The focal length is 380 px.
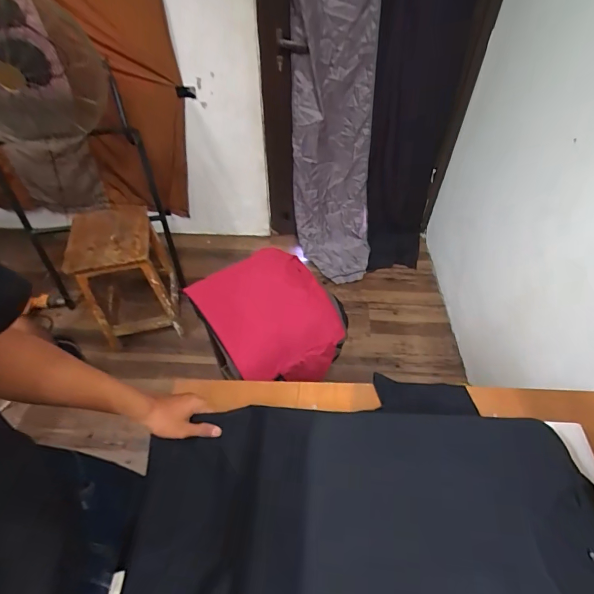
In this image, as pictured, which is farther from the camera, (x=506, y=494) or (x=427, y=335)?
(x=427, y=335)

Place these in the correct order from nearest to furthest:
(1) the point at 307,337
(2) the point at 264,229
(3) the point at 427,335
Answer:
(1) the point at 307,337 < (3) the point at 427,335 < (2) the point at 264,229

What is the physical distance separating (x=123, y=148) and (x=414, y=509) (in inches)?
68.17

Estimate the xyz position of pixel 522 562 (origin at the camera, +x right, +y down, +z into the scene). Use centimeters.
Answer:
(29.6, 34.7, 50.3)

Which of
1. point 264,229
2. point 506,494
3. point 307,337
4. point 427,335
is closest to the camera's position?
point 506,494

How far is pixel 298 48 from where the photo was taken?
141.0 cm

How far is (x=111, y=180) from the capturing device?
1.870m

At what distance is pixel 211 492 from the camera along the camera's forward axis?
2.146 ft

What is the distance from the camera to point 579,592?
1.557ft

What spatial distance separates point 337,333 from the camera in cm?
114.5

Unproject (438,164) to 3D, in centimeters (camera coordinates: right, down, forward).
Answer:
(76.0, -71.2, 196.4)

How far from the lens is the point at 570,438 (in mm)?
630

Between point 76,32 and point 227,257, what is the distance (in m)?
1.218

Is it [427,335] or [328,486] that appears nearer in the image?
[328,486]

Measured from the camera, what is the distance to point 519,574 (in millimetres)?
498

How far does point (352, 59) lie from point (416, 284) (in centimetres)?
113.4

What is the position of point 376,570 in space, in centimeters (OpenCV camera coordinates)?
(11.4, 38.7, 55.4)

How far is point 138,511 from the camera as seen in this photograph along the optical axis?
64.3 centimetres

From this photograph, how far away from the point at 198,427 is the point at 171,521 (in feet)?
0.481

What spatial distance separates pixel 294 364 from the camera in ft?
3.815

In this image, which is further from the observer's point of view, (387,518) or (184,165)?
(184,165)

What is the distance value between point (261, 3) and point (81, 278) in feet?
3.943

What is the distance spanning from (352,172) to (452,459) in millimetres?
1617
